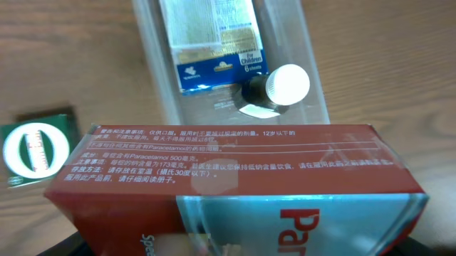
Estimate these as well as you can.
Horizontally in the image, the white cap @ (288, 81) is, relative to the green box @ (40, 139), to the right.
In this shot, the vertical image direction of the white cap @ (288, 81) with respect to the green box @ (40, 139) is up.
